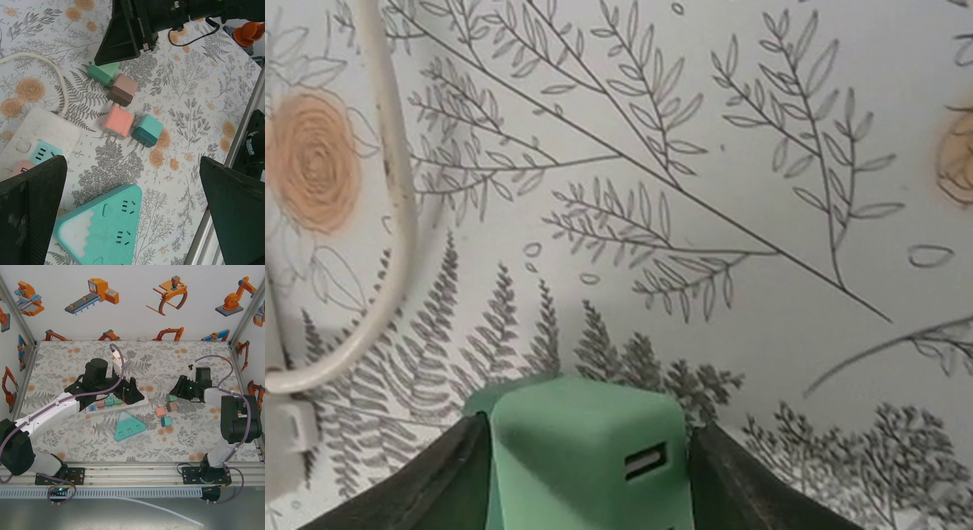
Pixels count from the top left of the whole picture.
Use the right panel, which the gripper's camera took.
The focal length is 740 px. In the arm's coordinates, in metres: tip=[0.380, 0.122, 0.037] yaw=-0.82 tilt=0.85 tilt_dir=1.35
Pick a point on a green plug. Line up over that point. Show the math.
Green plug: at (593, 515)
Spot straight below the gripper: (589, 437)
Gap right in the image ≈ 0.010 m
Gap up in the image ≈ -0.009 m
Image right, in the arm's axes = (cos(yaw), sin(yaw)) = (cos(-0.82), sin(-0.82)) = (0.682, -0.731)
Image up, in the arm's axes = (-sin(yaw), cos(yaw)) = (0.731, 0.682)
Move = gap right * image right + gap up * image up = 0.010 * (0.682, -0.731) + (-0.009) * (0.731, 0.682) = (0.000, -0.013) m
Target = tip + move = (0.380, 0.122) + (0.000, -0.013) = (0.380, 0.109) m
Distance to move = sqrt(0.000^2 + (-0.013)^2) = 0.013 m
Lined up already (within 0.02 m)? 0.013 < 0.02, so yes
